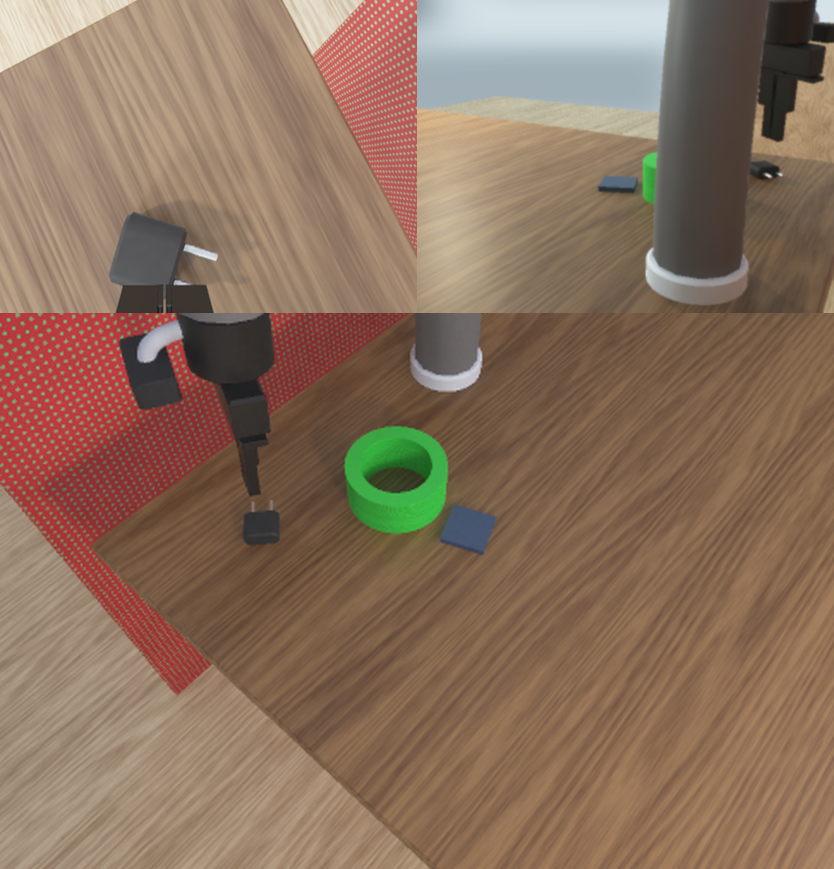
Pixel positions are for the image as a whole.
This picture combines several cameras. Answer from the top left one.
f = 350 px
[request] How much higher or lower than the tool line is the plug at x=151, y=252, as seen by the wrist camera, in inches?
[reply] 0.1 up
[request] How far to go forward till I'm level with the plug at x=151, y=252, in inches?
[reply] 1.7
